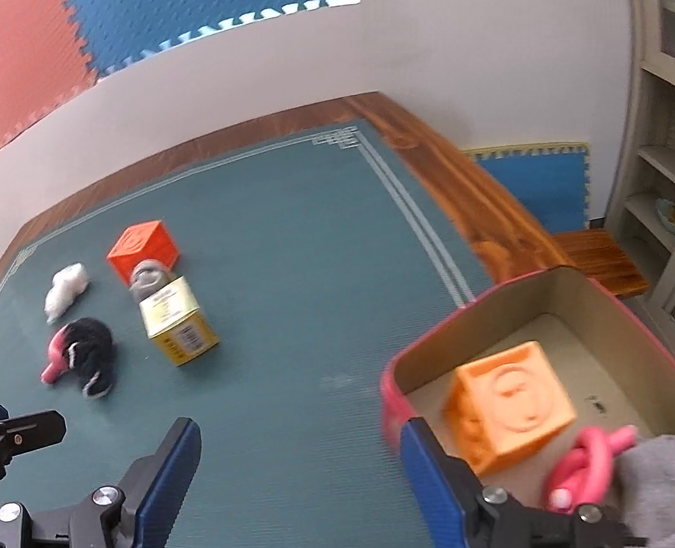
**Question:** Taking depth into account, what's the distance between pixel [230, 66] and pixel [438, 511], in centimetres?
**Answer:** Roughly 82.6 centimetres in a straight line.

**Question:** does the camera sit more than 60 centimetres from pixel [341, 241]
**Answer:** No.

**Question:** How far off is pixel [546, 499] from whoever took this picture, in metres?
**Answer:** Approximately 0.160 metres.

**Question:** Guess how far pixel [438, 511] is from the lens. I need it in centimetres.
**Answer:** Maybe 7.3 centimetres.

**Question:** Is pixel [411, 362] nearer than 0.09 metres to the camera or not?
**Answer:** No.

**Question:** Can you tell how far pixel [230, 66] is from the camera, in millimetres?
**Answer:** I'd estimate 665 millimetres.

